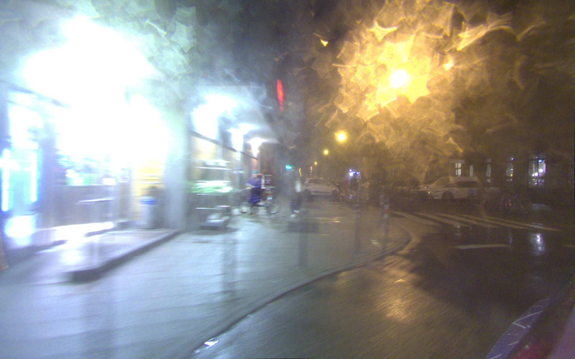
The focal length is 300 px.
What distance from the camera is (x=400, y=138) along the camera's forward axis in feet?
170

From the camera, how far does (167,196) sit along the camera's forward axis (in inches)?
271

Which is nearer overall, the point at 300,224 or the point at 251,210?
the point at 300,224

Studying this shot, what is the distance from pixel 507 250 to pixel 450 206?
1187 centimetres

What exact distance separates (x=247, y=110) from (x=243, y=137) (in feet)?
12.3

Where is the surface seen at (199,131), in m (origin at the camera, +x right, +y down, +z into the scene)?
(-2.26, -1.15, 7.97)

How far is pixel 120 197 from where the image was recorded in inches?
268

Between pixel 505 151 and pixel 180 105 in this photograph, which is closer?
pixel 180 105

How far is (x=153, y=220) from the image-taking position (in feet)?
21.5

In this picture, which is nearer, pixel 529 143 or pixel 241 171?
pixel 241 171

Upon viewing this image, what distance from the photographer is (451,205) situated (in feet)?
61.8

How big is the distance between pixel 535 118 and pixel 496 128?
409 centimetres

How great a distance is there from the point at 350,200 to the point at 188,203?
46.5ft

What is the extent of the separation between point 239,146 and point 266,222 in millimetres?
4915

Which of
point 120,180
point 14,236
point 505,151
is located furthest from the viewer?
point 505,151

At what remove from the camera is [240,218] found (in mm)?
9514

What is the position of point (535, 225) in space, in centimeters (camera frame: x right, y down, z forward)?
(887, 167, 1048)

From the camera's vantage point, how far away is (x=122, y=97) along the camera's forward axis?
20.8ft

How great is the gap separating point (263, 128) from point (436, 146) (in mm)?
31302

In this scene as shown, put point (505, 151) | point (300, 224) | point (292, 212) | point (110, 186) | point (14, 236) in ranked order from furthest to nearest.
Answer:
point (505, 151)
point (292, 212)
point (300, 224)
point (110, 186)
point (14, 236)

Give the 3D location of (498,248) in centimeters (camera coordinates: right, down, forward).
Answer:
(1851, 598, 2556)

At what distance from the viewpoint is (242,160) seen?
549 inches

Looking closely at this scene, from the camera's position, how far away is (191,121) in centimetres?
725
